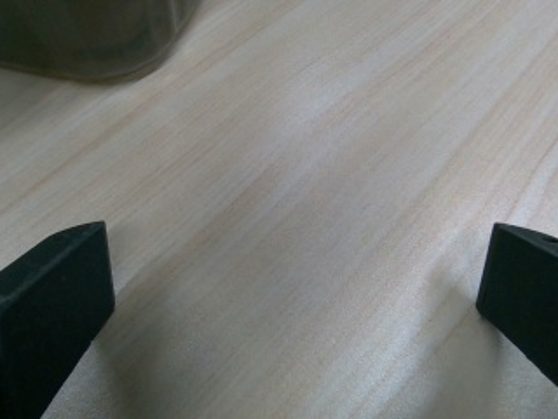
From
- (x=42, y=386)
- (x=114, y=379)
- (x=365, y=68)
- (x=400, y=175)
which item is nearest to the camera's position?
(x=42, y=386)

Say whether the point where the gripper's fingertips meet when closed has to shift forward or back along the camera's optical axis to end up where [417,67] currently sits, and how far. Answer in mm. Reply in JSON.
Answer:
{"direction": "forward", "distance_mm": 26}

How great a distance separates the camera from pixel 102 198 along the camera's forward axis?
0.357ft

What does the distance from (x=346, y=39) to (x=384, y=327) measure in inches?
4.17

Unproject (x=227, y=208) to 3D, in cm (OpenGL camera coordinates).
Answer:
(-1.5, 0.0, -10.9)

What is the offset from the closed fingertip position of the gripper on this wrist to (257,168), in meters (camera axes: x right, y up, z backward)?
(-0.012, 0.019, -0.003)

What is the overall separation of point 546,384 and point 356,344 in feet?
0.15

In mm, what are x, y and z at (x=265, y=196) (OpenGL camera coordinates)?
(-4, 4, -112)

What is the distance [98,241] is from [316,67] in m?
0.10

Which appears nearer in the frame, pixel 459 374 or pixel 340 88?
pixel 459 374

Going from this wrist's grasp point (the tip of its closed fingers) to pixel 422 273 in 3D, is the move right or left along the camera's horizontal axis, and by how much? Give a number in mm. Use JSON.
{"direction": "right", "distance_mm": 34}

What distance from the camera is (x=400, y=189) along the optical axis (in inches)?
4.53

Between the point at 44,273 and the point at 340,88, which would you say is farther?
the point at 340,88

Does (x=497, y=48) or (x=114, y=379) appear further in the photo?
(x=497, y=48)

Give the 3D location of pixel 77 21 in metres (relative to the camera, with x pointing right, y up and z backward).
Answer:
(-0.059, 0.055, -0.106)

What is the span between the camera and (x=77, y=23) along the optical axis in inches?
4.20

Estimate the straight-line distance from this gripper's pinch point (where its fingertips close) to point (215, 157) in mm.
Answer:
34

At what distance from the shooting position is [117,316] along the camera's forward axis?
0.09 meters

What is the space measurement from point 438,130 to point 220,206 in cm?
7.6

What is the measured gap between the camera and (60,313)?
0.211ft

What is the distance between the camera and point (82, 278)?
0.07 meters

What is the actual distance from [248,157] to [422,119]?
6.0cm

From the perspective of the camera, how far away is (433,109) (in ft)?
0.43

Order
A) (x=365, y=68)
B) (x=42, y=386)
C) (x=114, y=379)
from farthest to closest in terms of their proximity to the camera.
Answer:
(x=365, y=68)
(x=114, y=379)
(x=42, y=386)

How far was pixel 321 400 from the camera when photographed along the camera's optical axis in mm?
88

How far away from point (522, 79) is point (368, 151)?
0.07m

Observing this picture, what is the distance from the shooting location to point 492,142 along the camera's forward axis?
125 mm
